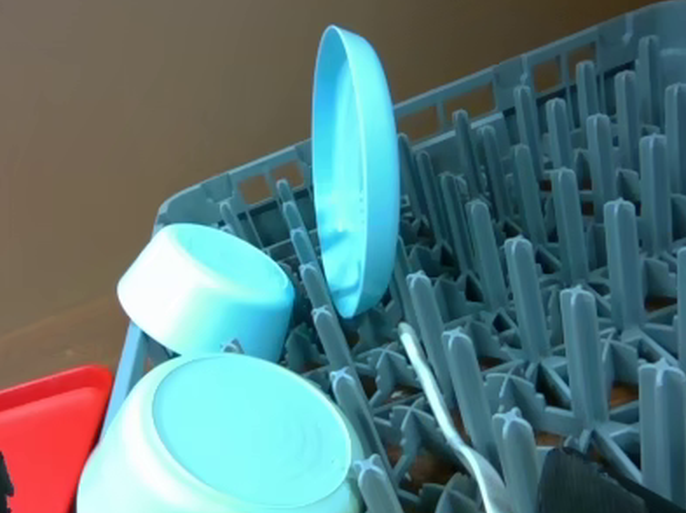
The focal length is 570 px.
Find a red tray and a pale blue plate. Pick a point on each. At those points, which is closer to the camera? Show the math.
Red tray: at (37, 421), depth: about 47.5 cm
Pale blue plate: at (339, 107), depth: about 41.6 cm
Depths: 41.6 < 47.5
Closer to the camera: pale blue plate
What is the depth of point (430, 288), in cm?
28.8
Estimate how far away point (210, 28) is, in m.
0.535
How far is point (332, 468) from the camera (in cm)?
21.5
